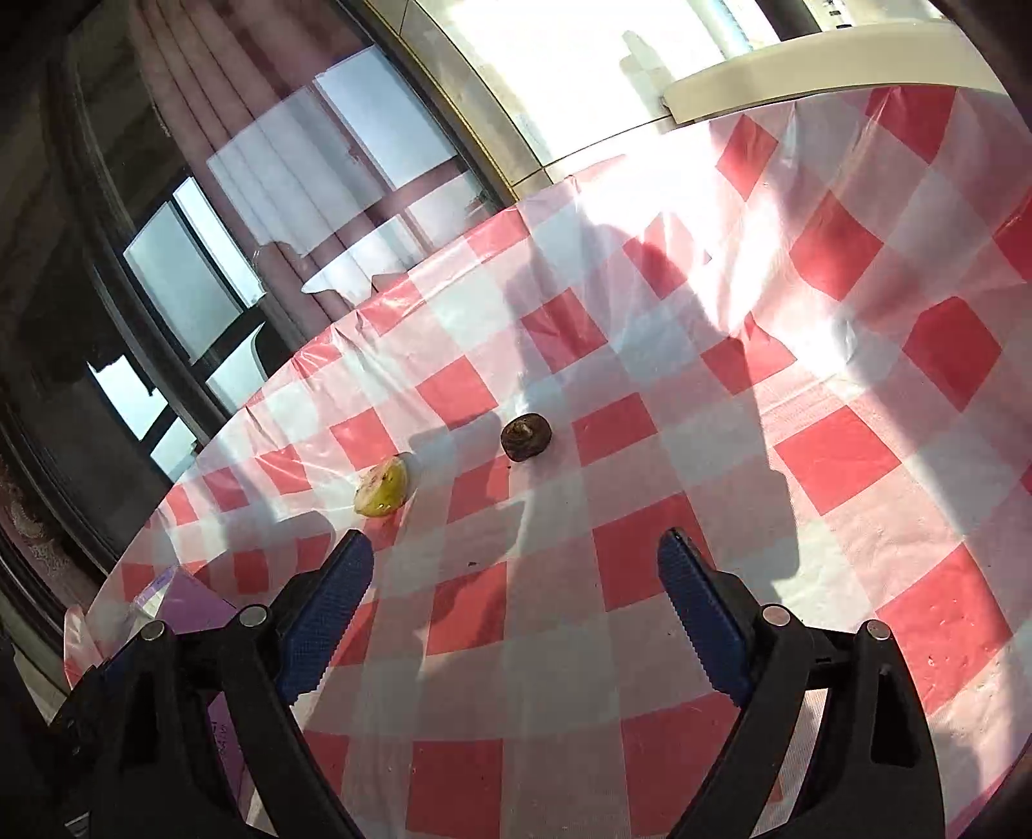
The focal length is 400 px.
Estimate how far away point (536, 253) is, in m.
0.299
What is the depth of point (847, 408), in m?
0.170
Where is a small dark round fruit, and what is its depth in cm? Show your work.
Location: (528, 435)
Endpoints: (502, 446), (549, 426)
Apparent span = √((549 - 502)² + (446 - 426)²) = 51 px
Physical span ≈ 3.9 cm
Distance from the camera = focal length × physical span / apparent span = 400 × 3.9 / 51 = 30.6 cm
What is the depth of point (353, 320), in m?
0.325
